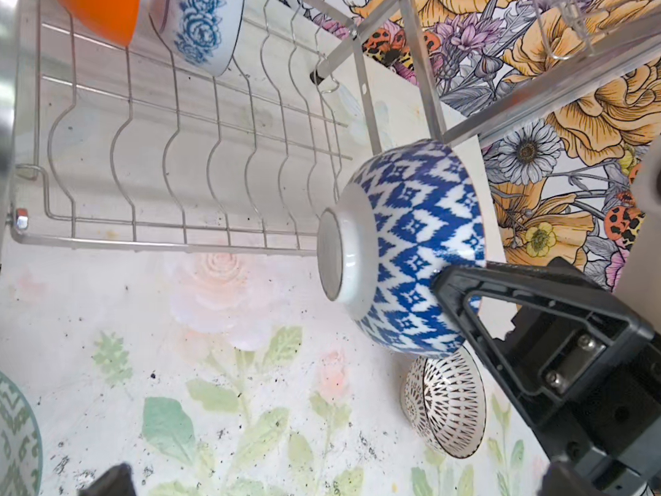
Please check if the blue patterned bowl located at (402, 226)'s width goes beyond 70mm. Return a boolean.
true
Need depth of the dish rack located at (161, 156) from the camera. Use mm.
347
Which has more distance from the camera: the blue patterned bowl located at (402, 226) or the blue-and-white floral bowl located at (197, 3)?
blue-and-white floral bowl
